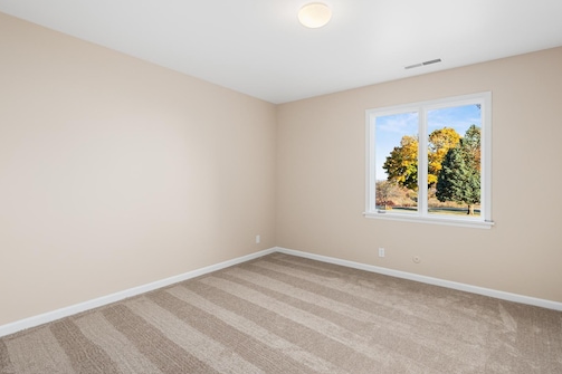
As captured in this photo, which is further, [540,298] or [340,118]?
[340,118]

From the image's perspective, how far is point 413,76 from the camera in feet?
12.3

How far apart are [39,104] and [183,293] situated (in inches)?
91.9

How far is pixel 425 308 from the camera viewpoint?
9.75 feet

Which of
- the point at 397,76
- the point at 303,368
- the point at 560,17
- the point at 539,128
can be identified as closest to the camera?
the point at 303,368

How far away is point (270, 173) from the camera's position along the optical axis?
5039 millimetres

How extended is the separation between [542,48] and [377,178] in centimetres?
213

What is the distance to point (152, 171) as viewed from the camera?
10.8 ft

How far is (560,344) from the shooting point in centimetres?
238

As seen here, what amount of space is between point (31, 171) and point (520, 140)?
4742mm

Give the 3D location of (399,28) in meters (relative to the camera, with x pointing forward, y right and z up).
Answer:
(2.56, 1.04, 1.41)

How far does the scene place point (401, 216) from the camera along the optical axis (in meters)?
3.88

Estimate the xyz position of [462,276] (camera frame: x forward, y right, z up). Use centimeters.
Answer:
(348, 210, -104)

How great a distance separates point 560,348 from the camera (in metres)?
2.32

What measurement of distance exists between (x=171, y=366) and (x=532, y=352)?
2641 mm

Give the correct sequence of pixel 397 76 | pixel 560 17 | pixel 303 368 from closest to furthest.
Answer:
1. pixel 303 368
2. pixel 560 17
3. pixel 397 76

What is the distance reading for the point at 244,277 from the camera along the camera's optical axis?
377cm

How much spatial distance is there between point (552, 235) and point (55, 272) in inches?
189

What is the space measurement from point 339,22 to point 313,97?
7.11 ft

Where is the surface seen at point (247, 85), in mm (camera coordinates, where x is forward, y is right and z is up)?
(4077, -496, 1473)

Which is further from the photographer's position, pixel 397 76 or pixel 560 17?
pixel 397 76

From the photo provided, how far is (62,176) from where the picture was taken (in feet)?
8.41

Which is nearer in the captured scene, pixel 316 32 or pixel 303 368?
pixel 303 368
